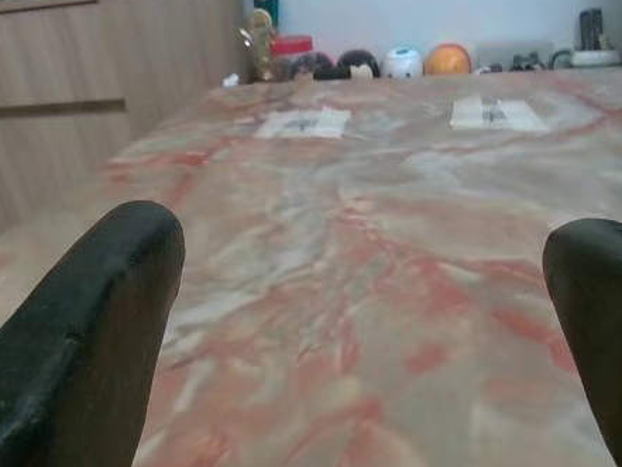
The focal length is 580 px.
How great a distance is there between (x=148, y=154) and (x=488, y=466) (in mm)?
512

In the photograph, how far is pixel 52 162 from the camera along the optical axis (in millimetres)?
1010

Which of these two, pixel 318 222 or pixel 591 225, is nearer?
pixel 591 225

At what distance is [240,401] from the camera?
0.281 metres

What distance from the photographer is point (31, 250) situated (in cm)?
45.3

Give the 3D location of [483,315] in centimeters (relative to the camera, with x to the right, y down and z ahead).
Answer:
(9.7, 4.6, 32.0)

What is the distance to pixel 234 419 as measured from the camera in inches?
10.69

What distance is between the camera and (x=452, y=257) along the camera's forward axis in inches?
14.84

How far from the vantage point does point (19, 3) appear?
87.4 cm

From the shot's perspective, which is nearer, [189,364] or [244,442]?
[244,442]

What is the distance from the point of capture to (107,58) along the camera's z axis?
2.913 ft

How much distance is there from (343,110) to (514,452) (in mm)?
540

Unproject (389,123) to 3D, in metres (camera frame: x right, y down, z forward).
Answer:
(0.091, -0.128, 0.649)

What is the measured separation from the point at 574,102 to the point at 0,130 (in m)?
0.924

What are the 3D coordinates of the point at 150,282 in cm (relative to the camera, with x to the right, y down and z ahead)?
(-2.5, 0.8, 8.9)

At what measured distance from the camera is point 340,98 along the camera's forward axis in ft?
2.508

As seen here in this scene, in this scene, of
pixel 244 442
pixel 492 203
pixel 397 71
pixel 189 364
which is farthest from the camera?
pixel 397 71

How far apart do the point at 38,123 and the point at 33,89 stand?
0.061 m

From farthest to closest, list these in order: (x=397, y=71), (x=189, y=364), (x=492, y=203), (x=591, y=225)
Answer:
(x=397, y=71) > (x=492, y=203) > (x=189, y=364) > (x=591, y=225)

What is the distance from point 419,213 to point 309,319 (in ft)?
0.492

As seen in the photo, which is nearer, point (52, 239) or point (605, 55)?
point (52, 239)

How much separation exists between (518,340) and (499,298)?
0.125 feet

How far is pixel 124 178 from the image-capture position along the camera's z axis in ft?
1.889
